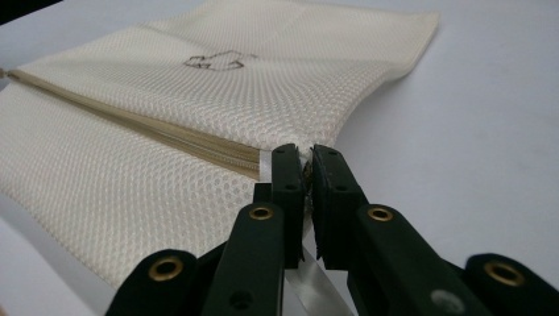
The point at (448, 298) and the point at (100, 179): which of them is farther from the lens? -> the point at (100, 179)
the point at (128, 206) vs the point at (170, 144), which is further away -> the point at (170, 144)
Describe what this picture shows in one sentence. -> A black robot gripper is at the edge of a white mesh fabric bag with a beige zipper, which lies on a pale surface.
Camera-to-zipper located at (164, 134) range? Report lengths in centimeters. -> about 17.6 cm
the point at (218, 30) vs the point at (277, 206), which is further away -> the point at (218, 30)
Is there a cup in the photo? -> No, there isn't a cup.
